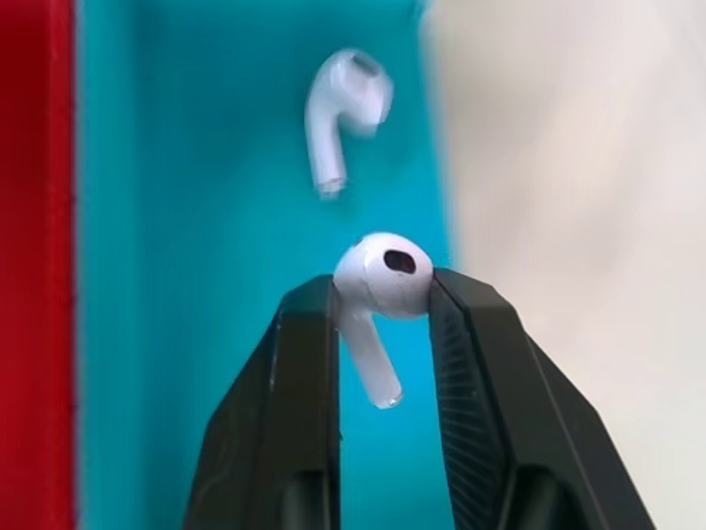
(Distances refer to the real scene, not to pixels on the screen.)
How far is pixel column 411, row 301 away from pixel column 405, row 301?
about 0.1 centimetres

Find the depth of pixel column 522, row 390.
about 6.6 centimetres

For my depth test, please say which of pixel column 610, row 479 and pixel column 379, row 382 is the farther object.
pixel column 379, row 382

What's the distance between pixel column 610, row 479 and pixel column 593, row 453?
about 0.3 centimetres

